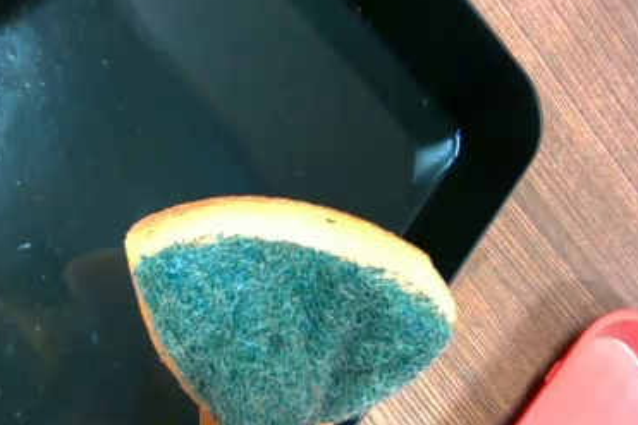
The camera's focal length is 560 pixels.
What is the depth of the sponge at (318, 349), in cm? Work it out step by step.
True span ≈ 4.1 cm
Edges: (193, 398), (451, 297)
Span in pixels = sqrt((451 - 193)^2 + (398 - 297)^2) = 277 px
Depth = focal length * true span / span in pixels = 560 * 4.1 / 277 = 8.3 cm
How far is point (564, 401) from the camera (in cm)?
27.4
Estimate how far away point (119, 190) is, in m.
0.198
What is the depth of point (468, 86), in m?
0.229
